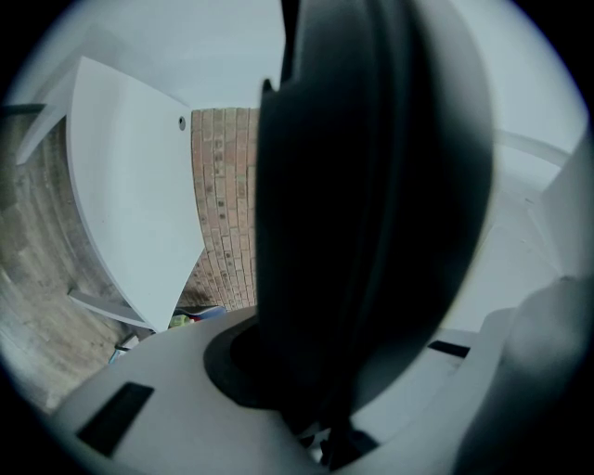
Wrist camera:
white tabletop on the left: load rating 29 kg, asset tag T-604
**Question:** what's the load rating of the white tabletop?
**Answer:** 29 kg

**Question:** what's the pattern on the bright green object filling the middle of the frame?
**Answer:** The big object in the middle is black, not green.

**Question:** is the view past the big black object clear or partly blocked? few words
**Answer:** partly blocked

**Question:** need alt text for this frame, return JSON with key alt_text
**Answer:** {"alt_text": "Fisheye view with a large black object up close, a white table-like surface, brickwork and a grey wood-look floor"}

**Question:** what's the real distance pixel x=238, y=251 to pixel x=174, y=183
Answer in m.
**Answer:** 0.698 m

